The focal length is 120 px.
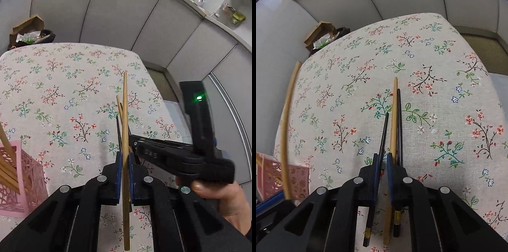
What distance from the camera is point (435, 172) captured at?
0.114 metres

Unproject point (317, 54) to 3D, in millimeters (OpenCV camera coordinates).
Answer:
(-255, -281, 357)

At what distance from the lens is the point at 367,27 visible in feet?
0.877

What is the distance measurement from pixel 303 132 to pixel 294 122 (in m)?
0.073

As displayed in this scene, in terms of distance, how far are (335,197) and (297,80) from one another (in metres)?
0.451

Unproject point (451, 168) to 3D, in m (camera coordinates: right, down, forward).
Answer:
(0.076, 0.046, 0.108)

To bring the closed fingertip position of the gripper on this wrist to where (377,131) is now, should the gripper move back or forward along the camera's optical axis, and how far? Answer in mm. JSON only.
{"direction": "forward", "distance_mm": 30}

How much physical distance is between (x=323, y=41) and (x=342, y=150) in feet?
1.799

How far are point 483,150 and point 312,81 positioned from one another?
0.394m

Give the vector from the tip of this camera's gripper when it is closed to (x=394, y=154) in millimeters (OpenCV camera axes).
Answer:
(13, -7, 6)

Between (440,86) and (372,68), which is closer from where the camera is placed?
(440,86)

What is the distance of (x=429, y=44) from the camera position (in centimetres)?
16.7

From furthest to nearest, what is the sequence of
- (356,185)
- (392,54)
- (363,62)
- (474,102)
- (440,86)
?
(363,62)
(392,54)
(440,86)
(474,102)
(356,185)

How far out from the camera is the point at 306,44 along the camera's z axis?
1.484 ft

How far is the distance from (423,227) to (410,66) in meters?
0.194

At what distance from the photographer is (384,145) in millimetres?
149

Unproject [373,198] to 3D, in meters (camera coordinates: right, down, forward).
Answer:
(-0.005, 0.044, 0.064)

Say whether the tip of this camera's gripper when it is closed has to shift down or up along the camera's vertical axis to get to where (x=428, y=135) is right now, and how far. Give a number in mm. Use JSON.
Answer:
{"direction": "up", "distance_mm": 29}

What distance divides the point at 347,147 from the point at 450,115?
147mm

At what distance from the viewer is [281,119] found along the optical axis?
300mm

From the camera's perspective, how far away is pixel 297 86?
1.057 feet

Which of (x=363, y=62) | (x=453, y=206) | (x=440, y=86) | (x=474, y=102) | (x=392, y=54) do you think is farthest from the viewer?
(x=363, y=62)

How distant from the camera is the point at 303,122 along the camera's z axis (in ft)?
0.790

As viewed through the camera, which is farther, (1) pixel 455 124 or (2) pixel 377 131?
(2) pixel 377 131

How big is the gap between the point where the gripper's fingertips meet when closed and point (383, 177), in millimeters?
24

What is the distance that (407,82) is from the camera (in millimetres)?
163

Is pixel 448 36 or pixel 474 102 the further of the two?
pixel 448 36
